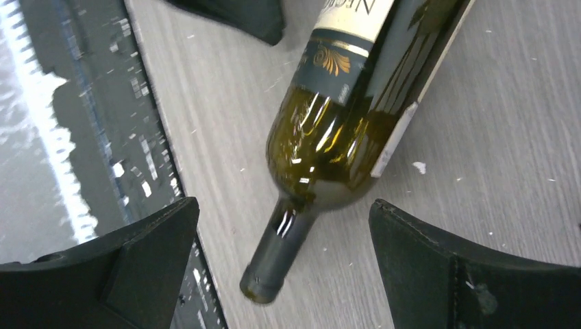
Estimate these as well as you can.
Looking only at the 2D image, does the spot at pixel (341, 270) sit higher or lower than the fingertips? lower
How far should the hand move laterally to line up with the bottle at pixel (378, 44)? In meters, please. right 0.047 metres
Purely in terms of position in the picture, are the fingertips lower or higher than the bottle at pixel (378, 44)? lower
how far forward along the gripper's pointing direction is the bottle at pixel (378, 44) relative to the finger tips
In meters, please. approx. 0.052 metres
